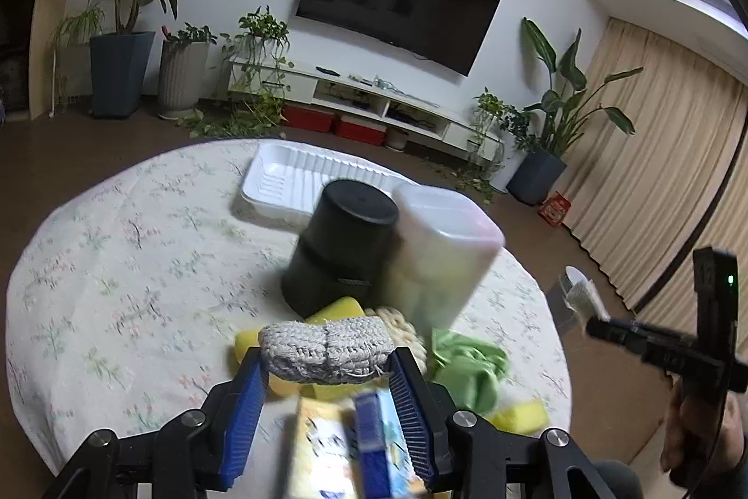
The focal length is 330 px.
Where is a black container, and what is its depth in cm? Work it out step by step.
Position in the image: (336, 261)
Opposite edges: (300, 237), (380, 269)
Span in pixels = sqrt((380 - 300)^2 + (269 - 237)^2) = 86 px
Physical span ≈ 7.3 cm
Distance from the camera = focal length * physical span / span in pixels = 330 * 7.3 / 86 = 28.0 cm
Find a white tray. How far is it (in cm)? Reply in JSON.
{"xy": [287, 178], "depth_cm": 47.7}
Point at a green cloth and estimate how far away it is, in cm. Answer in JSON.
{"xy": [471, 368], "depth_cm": 21.8}
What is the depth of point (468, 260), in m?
0.262
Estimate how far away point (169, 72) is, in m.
1.386
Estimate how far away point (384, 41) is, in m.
1.744
